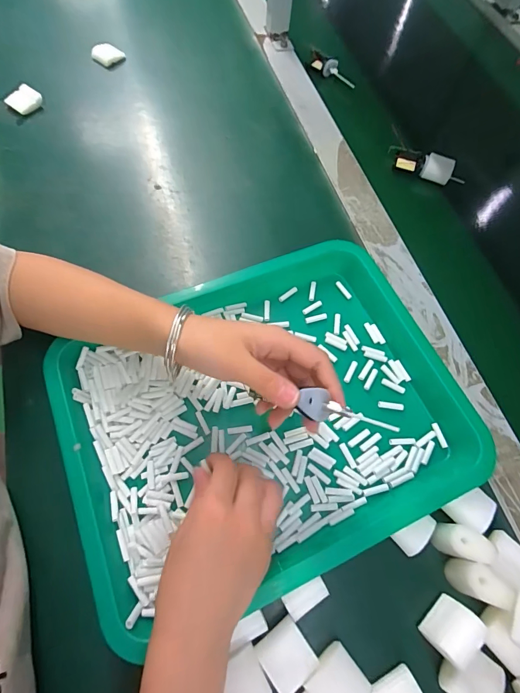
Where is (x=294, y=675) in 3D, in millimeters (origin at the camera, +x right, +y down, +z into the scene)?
(24, 226, 254)

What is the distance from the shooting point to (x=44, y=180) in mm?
427

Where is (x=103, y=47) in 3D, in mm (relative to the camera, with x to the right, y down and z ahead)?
(-226, -433, 511)

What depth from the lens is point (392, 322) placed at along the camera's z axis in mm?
373

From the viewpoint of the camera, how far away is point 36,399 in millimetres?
331

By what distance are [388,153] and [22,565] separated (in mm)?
595

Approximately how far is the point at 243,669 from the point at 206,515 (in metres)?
0.12

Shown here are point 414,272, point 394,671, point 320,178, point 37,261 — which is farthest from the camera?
point 320,178

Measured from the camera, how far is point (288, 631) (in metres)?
0.26

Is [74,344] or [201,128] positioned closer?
[74,344]

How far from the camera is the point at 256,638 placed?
0.26 m

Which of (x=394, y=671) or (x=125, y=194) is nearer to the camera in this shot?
(x=394, y=671)

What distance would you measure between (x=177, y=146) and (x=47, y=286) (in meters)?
0.28

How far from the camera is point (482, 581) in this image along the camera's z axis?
0.888ft

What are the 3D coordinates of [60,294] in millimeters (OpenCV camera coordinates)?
(-162, -43, 291)

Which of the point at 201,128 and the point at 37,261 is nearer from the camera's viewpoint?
the point at 37,261

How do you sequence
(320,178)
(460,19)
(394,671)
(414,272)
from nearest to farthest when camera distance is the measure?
(394,671)
(414,272)
(320,178)
(460,19)

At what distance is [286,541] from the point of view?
0.29m

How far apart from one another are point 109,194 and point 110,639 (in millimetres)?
427

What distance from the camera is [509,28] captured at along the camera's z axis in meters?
0.65

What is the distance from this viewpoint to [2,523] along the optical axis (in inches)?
10.48

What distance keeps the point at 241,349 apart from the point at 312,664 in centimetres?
22.5

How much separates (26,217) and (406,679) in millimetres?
547
